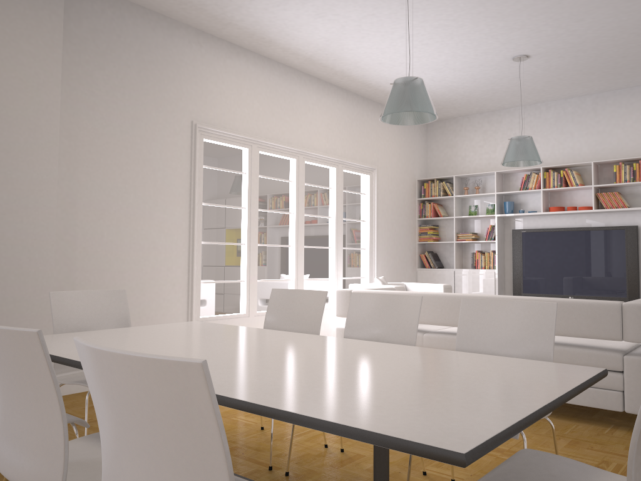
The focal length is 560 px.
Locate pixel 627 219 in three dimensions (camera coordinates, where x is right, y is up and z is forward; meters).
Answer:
(4.09, 0.12, 7.40)

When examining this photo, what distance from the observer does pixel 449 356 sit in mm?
2291

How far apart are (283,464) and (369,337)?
32.7 inches

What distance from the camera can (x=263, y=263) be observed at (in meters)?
6.42

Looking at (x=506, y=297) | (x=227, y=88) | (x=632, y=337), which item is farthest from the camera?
(x=227, y=88)

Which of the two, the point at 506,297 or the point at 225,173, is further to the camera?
the point at 225,173

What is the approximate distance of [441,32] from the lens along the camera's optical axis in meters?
5.79

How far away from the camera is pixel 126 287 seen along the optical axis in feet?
16.4

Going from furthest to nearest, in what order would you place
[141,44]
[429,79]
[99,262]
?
[429,79], [141,44], [99,262]

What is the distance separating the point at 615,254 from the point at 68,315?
683cm

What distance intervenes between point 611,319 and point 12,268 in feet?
14.0

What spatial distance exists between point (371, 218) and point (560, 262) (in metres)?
2.73

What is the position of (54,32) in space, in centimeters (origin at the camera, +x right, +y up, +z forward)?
(-211, 155, 440)

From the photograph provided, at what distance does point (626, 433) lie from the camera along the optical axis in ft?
12.0

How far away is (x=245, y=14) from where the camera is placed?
538 cm

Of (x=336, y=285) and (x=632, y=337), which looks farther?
(x=336, y=285)

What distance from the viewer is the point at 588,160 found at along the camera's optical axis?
25.7 ft

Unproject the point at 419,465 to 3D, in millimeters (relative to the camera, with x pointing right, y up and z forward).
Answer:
(542, -1293, 3032)

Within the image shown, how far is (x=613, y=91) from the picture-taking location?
7.66 metres

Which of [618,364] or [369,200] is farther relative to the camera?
[369,200]

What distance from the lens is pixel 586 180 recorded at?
7.75 metres

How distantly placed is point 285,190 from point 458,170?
3573mm

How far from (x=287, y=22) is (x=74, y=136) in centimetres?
235
